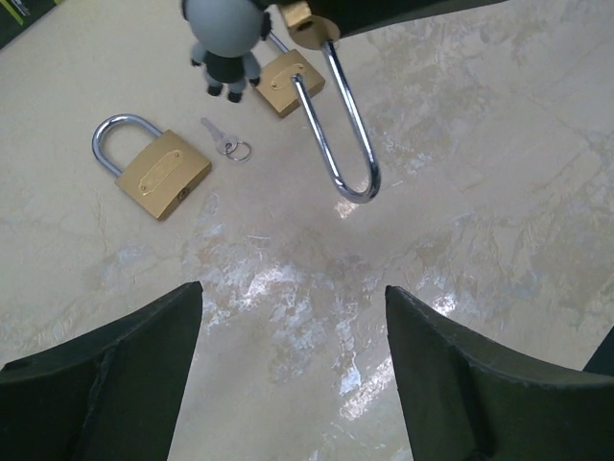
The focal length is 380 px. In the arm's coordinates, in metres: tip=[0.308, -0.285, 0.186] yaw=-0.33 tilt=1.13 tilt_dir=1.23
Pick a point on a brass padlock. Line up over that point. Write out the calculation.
Brass padlock: pixel (169, 167)
Going straight down, the gripper lands at: (293, 320)
Gap right in the picture ≈ -0.108 m
Gap up in the picture ≈ 0.124 m
Picture right, in the arm's axes = (cos(yaw), sin(yaw)) = (cos(-0.33), sin(-0.33)) = (0.946, -0.324)
Picture up, in the arm's axes = (-sin(yaw), cos(yaw)) = (0.324, 0.946)
Move = gap right * picture right + gap up * picture up = -0.108 * (0.946, -0.324) + 0.124 * (0.324, 0.946) = (-0.062, 0.152) m
Target = tip + move = (0.308, -0.285) + (-0.062, 0.152) = (0.246, -0.133) m
Length of the move = sqrt((-0.062)^2 + 0.152^2) = 0.164 m
Lined up to begin with (within 0.02 m)? 0.164 >= 0.02, so no
